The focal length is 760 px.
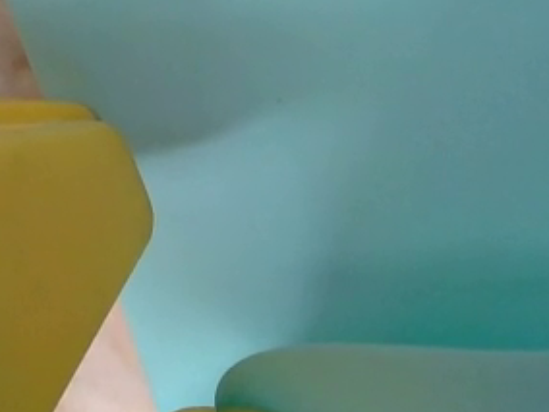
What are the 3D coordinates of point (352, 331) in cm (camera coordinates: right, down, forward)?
(1.0, 1.6, 9.8)

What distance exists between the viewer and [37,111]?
0.104m

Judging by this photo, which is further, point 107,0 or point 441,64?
point 107,0

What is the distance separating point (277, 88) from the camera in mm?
93

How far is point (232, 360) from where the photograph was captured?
11.4cm

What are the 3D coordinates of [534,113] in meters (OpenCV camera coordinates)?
(0.025, -0.009, 0.075)

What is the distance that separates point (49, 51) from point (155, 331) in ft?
0.155

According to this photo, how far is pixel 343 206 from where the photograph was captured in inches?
3.65

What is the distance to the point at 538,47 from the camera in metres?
0.073

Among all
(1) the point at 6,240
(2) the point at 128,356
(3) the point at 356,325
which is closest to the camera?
(1) the point at 6,240

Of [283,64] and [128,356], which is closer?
[283,64]

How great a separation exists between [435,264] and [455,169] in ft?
0.039

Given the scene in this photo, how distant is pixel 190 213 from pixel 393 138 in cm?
3.5

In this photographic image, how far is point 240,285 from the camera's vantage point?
108 millimetres

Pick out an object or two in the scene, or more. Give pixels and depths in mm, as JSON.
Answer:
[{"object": "sheet", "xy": [408, 57], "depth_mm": 81}]

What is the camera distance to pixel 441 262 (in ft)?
0.286

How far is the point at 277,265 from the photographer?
0.336ft
